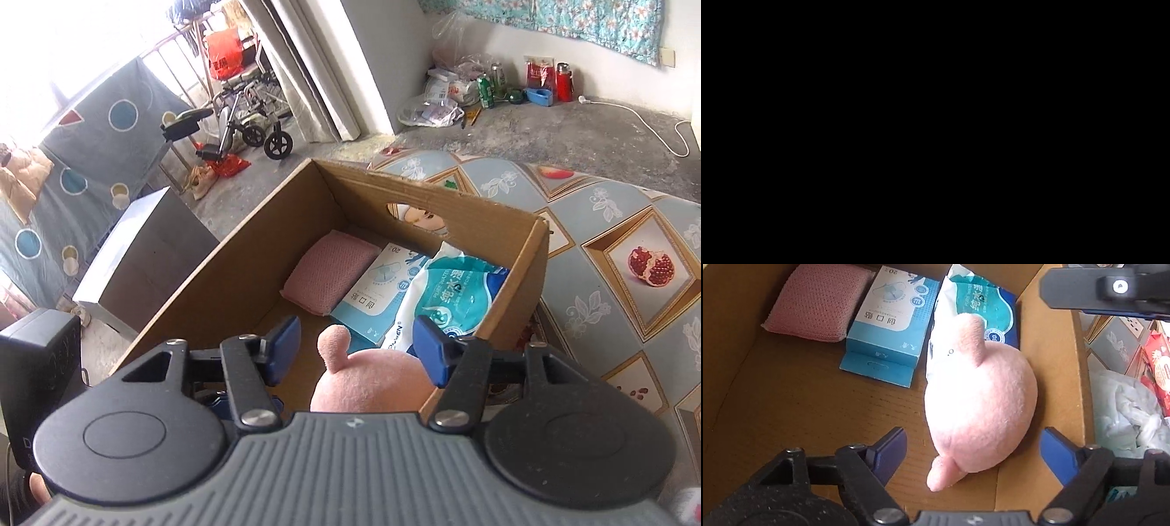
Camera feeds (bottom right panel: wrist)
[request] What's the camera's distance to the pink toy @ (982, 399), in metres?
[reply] 0.169 m
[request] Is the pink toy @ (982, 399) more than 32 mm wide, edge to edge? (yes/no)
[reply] yes
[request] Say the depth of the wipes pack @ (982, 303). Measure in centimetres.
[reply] 28.6 cm
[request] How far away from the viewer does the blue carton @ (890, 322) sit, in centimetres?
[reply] 26.1 cm
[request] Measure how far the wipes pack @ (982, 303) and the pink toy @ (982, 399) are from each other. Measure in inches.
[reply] 5.6 in
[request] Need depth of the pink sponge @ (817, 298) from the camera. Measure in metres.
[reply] 0.243 m
